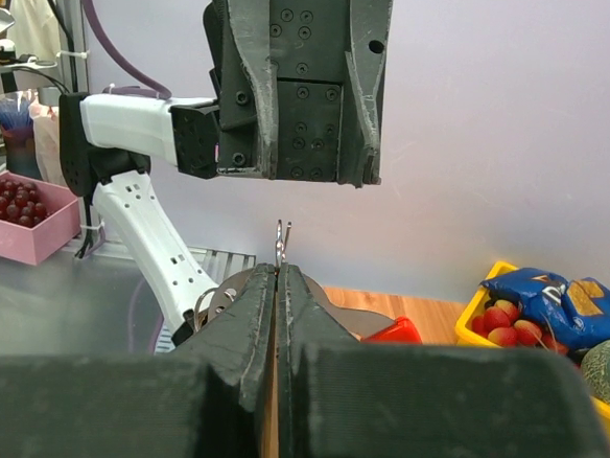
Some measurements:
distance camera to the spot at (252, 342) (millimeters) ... 85
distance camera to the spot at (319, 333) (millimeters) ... 90
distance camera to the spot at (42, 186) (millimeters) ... 787
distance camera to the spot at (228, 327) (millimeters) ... 92
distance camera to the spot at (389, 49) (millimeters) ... 648
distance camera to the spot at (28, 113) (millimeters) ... 782
